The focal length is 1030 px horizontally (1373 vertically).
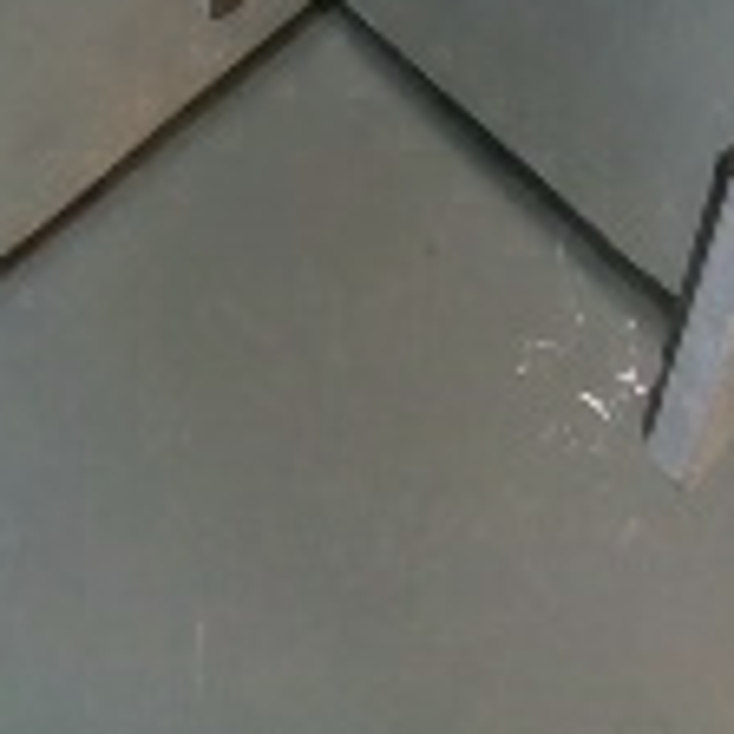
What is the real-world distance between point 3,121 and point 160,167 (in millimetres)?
59

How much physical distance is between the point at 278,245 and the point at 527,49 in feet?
0.352

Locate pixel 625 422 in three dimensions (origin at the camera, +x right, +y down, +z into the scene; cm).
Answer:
(8.5, 1.4, 33.8)

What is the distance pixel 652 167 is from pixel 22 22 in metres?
0.224

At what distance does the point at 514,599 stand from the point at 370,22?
0.651 ft

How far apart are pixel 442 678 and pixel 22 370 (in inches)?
6.41

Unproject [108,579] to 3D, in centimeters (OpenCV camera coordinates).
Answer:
(-7.9, 4.9, 31.4)

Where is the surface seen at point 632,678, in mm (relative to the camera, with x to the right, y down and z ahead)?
(77, 68, 297)

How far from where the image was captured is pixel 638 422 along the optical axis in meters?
0.337

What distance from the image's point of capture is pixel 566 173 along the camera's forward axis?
1.222ft

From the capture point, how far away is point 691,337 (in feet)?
0.410

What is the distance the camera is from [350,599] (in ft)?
1.017

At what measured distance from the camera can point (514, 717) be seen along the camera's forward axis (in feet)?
0.959

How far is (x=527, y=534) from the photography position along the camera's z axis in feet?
1.048

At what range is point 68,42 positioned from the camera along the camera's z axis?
372 millimetres

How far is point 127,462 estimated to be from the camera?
334mm

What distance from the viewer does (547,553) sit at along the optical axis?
0.316m

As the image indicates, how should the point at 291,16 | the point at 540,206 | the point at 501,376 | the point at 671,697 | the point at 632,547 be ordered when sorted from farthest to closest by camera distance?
the point at 291,16
the point at 540,206
the point at 501,376
the point at 632,547
the point at 671,697

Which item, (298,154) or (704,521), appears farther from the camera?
(298,154)

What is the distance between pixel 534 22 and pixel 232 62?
0.118 m

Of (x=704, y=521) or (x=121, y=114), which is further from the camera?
(x=121, y=114)

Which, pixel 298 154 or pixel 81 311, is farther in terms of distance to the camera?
pixel 298 154

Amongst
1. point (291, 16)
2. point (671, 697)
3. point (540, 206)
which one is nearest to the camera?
point (671, 697)
